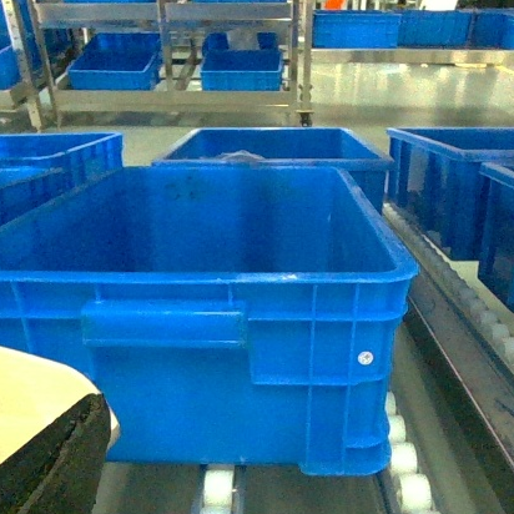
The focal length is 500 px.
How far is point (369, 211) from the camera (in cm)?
46.6
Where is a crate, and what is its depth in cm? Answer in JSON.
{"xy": [226, 301], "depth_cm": 31.4}
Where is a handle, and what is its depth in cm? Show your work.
Pixel: (112, 323)
Endpoints: (82, 323), (246, 325)
Size in pixels = √((246 − 82)² + (325 − 323)²) = 164 px
Actual size ≈ 10.1 cm
Depth = focal length × actual size ÷ size in pixels = 500 × 10.1 ÷ 164 = 30.8 cm
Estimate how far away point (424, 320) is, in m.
0.59
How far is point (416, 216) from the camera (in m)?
0.97
